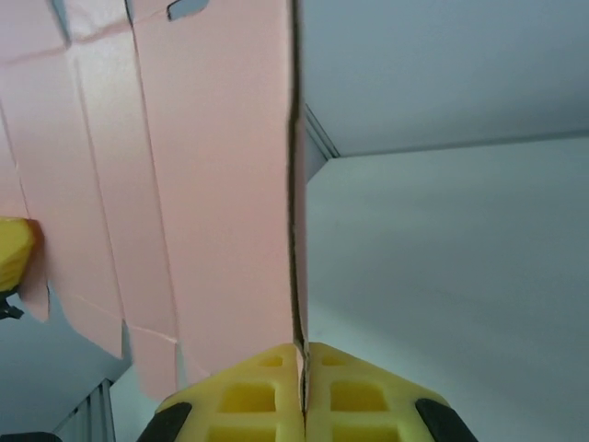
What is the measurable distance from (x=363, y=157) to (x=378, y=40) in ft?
0.859

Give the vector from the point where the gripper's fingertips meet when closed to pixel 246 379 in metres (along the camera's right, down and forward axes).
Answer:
(-0.011, -0.003, -0.021)

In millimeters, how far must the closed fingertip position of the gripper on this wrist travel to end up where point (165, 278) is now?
64

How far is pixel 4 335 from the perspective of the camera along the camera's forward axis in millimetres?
592

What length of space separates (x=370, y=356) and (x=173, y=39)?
14.60 inches

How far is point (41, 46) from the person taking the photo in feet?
0.428

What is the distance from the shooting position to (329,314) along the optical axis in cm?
47.7

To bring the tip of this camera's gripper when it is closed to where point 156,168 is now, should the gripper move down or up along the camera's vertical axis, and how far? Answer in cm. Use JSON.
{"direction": "up", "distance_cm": 5.3}

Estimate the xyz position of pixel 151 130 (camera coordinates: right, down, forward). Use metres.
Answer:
(-0.046, -0.029, 0.113)

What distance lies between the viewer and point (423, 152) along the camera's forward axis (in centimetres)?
64.2

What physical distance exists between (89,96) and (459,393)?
34.0cm

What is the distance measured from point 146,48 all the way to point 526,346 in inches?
13.77

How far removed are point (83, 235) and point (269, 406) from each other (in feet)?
0.400

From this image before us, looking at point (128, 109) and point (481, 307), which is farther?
point (481, 307)

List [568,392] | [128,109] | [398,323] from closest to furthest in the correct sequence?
[128,109] < [568,392] < [398,323]

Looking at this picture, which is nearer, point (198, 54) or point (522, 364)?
point (198, 54)

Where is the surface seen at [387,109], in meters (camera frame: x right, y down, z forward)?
(0.167, -0.205, 0.657)

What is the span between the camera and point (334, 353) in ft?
0.274

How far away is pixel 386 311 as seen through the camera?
424mm

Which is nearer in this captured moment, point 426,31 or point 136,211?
point 136,211

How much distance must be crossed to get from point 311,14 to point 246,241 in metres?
0.626

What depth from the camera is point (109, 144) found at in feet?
0.414

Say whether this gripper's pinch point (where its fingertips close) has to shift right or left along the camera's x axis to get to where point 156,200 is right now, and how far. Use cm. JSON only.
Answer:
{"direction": "left", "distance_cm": 4.8}

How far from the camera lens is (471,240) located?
426mm

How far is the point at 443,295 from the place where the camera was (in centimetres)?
39.3

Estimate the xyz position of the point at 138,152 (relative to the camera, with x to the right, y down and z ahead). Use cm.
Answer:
(-5.3, -2.3, 11.9)

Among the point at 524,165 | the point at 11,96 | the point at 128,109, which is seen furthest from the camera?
the point at 524,165
